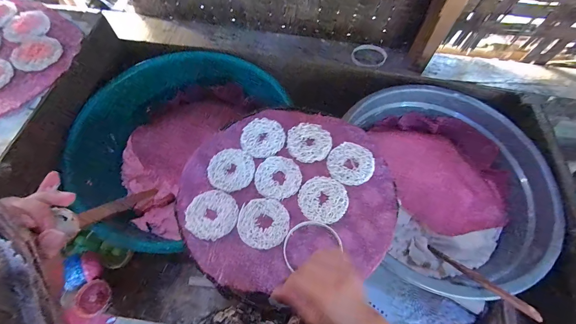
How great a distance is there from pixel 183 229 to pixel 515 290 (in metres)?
0.522

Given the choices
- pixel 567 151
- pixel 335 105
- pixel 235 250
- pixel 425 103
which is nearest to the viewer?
pixel 235 250

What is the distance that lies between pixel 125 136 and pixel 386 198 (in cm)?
56.8

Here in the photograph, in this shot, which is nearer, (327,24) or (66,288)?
(66,288)

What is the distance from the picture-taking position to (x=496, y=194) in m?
0.571

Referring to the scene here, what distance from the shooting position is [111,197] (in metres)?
0.544

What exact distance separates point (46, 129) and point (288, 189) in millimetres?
430

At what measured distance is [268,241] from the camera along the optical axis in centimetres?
41.3

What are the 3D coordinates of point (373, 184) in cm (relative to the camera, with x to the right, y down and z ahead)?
(14.7, 3.8, 45.7)

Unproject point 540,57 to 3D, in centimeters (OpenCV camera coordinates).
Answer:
(69.4, -28.6, 73.1)

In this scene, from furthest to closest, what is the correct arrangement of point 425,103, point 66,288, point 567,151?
point 567,151 > point 425,103 > point 66,288

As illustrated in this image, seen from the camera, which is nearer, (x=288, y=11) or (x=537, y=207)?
(x=537, y=207)

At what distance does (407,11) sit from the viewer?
644 millimetres

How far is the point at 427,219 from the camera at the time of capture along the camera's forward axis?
0.537m

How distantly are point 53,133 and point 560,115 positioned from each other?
1.180 meters

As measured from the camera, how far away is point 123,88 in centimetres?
56.4

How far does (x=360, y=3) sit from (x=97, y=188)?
2.362ft

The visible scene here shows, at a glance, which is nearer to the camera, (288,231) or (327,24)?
(288,231)

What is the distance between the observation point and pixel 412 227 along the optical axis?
0.572 m

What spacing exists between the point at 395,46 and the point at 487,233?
50.4cm

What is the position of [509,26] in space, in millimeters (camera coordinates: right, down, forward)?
(552, -339, 665)

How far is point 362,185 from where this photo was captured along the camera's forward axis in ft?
1.493

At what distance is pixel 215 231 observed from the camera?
1.375 ft
